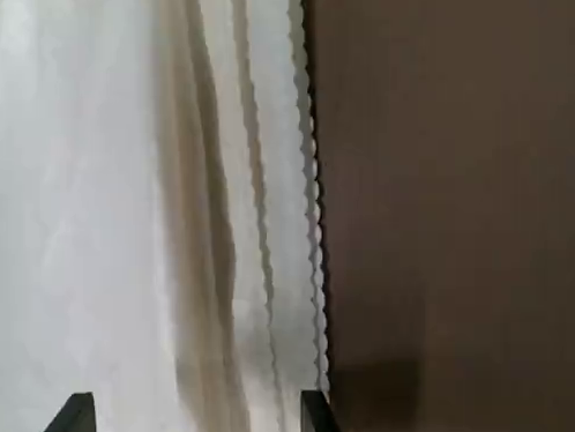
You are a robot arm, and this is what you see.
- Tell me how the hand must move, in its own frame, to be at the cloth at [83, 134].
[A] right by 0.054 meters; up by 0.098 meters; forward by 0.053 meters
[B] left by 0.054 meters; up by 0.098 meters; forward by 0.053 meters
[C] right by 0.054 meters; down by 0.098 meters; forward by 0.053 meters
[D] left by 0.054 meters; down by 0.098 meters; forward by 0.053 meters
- [B]
